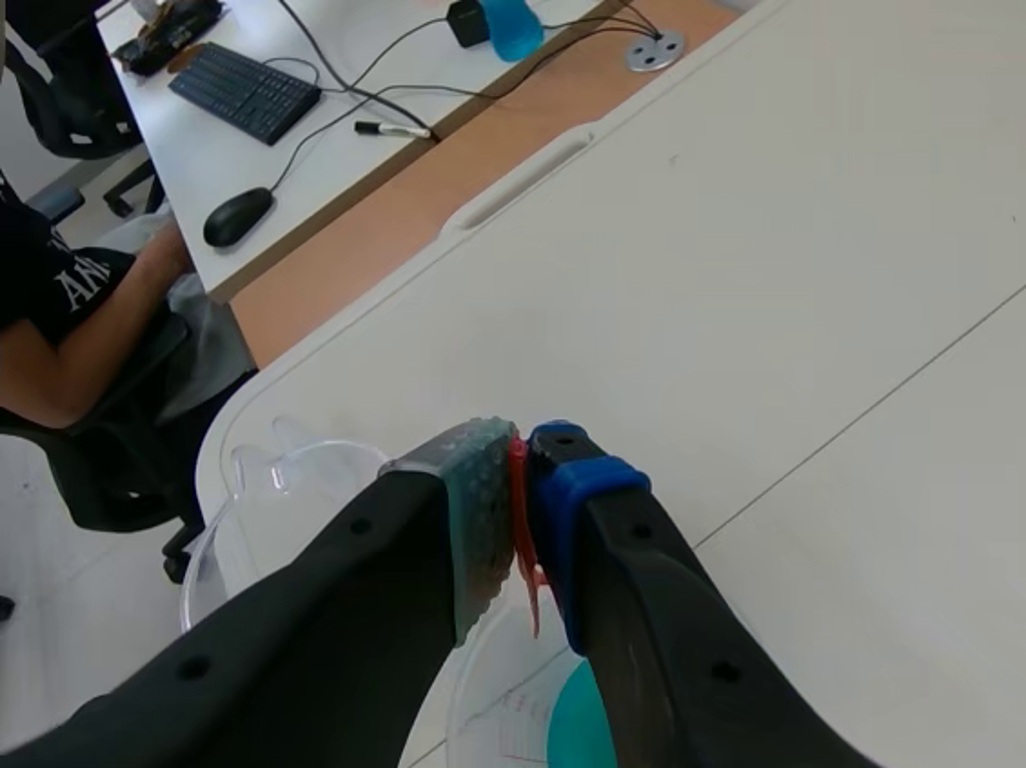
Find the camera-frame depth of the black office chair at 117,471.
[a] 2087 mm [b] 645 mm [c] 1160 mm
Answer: c
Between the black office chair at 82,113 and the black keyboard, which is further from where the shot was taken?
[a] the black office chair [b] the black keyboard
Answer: a
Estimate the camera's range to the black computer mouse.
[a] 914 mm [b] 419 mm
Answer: a
